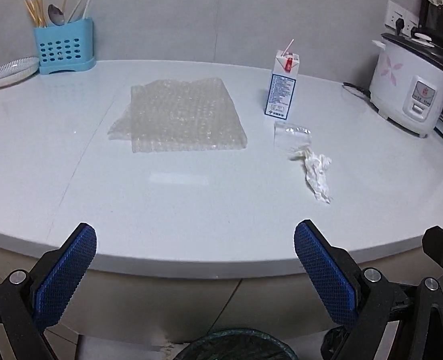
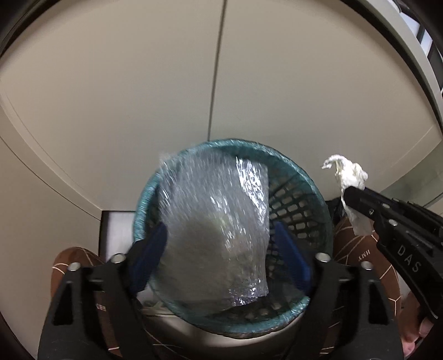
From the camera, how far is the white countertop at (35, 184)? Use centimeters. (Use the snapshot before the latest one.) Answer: 23.1
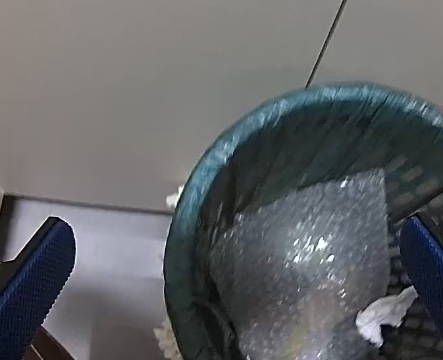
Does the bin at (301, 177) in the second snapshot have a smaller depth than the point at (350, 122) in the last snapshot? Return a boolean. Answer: True
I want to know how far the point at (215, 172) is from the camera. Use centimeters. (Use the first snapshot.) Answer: 29.4
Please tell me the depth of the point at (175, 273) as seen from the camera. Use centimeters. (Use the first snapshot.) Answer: 22.0
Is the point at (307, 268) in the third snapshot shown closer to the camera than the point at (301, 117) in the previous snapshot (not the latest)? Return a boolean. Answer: False
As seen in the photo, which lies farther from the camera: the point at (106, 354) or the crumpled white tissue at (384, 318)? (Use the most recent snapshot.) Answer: point at (106, 354)
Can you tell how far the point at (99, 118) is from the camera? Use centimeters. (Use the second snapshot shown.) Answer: 20.9
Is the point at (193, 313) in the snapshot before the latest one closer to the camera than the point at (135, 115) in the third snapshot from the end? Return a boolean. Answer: True
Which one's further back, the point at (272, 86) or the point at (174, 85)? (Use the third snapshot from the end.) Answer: point at (174, 85)
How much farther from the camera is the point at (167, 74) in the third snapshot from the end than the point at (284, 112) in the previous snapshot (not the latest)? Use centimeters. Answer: 27.4
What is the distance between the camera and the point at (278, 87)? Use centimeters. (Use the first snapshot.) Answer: 38.6
